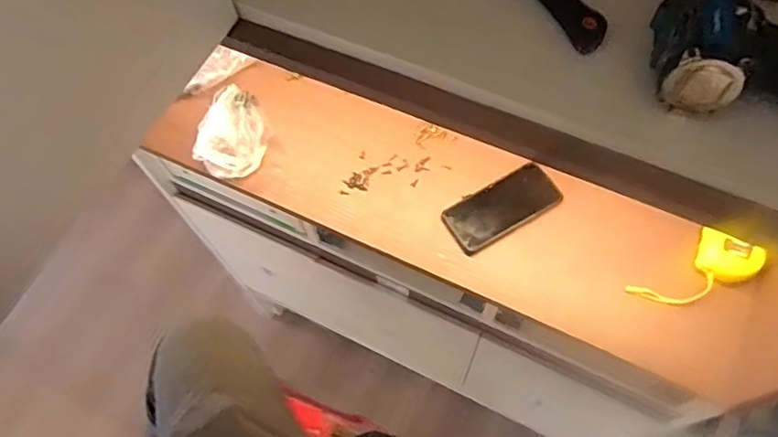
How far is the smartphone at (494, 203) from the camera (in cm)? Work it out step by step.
Opposite edges: (451, 235), (549, 177)
True size parallel to the image plane ~ 16.4 cm
Size in the image = sqrt((549 - 451)**2 + (235 - 177)**2) = 114 px
Focal length ~ 580 px
Distance = focal length * true size / size in the image = 580 * 16.4 / 114 = 83.4 cm
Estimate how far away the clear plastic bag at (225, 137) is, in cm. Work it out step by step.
Opposite edges: (229, 84), (229, 179)
True size parallel to the image plane ~ 15.1 cm
Size in the image = 179 - 84 = 95 px
Distance = focal length * true size / size in the image = 580 * 15.1 / 95 = 92.2 cm
